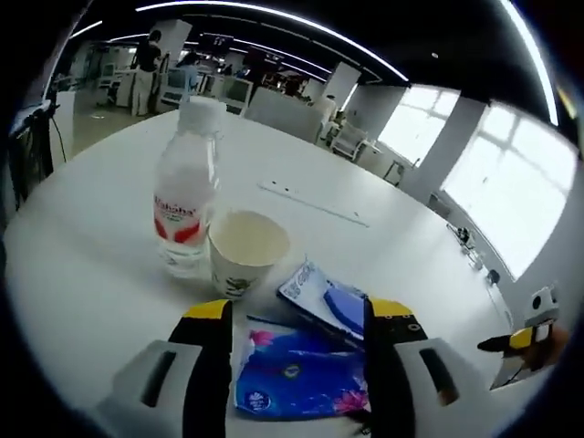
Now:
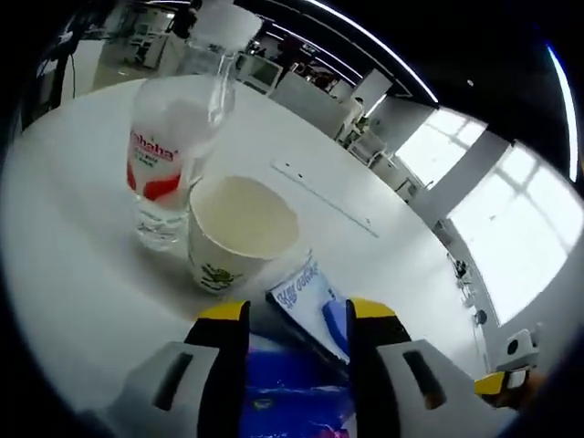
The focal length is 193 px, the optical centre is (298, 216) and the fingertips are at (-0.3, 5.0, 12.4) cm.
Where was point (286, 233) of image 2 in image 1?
[281, 244]
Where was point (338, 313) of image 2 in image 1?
[337, 298]
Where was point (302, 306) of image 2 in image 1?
[306, 296]
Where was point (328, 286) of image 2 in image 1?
[326, 278]
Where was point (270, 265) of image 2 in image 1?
[274, 269]
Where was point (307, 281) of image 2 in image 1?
[307, 277]
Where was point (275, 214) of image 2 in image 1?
[269, 232]
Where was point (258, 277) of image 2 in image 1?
[268, 280]
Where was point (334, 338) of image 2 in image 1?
[336, 316]
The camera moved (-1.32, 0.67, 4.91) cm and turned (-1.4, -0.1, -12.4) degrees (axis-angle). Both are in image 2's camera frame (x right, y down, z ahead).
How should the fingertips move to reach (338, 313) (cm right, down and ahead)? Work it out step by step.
Match in image 1: (337, 298)
Lens distortion: too large to triangulate
Depth ≈ 17.0 cm
Right of the camera ≈ 3.9 cm
Down from the camera ≈ 9.6 cm
From the fingertips = (right, down, depth) - fingertips = (3.9, 9.6, 17.0) - (-0.3, 5.0, 12.4) = (4.2, 4.6, 4.6) cm
Between the fingers? no
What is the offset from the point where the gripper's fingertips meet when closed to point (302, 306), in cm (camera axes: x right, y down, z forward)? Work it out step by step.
Match in image 1: (306, 296)
Lens distortion: small
Without the rotation = (306, 296) rotated by (1.4, 0.1, 12.4) degrees = (290, 290)
Disparity in y = 290 - 306 = -16 px
Pixels from centre = 290 - 216 = 74 px
Depth = (focal length · move down - pixels from centre · move ahead) / disparity = (193 · 0.67 - 74 · 4.91) / (-16) = (129.31 - 363.34) / (-16) = -234.03 / (-16) = 14.6 cm
Right of the camera ≈ 0.3 cm
Down from the camera ≈ 7.4 cm
From the fingertips = (right, down, depth) - fingertips = (0.3, 7.4, 14.6) - (-0.3, 5.0, 12.4) = (0.6, 2.4, 2.2) cm
Between the fingers? no
